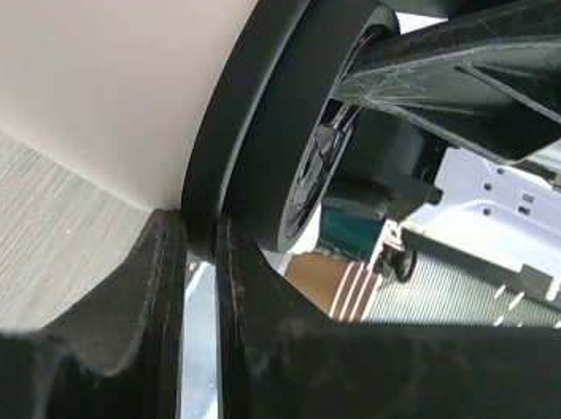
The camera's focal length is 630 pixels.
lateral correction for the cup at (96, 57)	left
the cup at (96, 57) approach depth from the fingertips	1.1 inches
